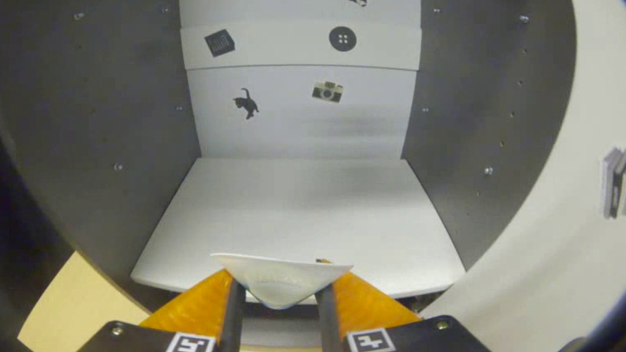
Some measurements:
Check which of the point at (111, 40) and the point at (426, 240) is farther from the camera.
Answer: the point at (426, 240)
Distance of the point at (410, 148) relative to the point at (186, 144)?
Answer: 35.0 centimeters
Distance from camera to the point at (410, 148) minus distance to the point at (511, 209): what is it?
Answer: 23.9 centimeters
Measure the point at (181, 137) to the point at (111, 40), straight line.
Answer: 20.1 centimeters
From where this photo was taken, how far away is the point at (313, 346)?
Answer: 31.9 centimeters
Please verify whether the lens is less than 58 centimeters from the point at (186, 144).
Answer: yes
The point at (181, 137) is how far from the camera?
Answer: 35.3 centimeters
Taking depth into account, what's the distance between the point at (511, 209) and the point at (313, 346)?
Answer: 32.5 centimeters
